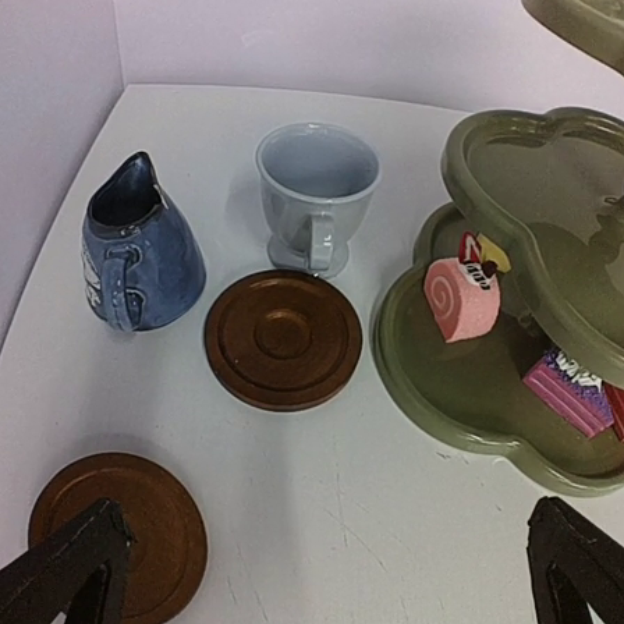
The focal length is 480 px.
### After the wrist spins the camera half a turn around its viewing axis, where would the dark-blue jug be relative to the pink roll cake: right or left?
Right

### Making a two-panel strip of the pink roll cake and the dark-blue jug arranged as they are in the photo, which panel goes on the left, the dark-blue jug or the pink roll cake?
The dark-blue jug

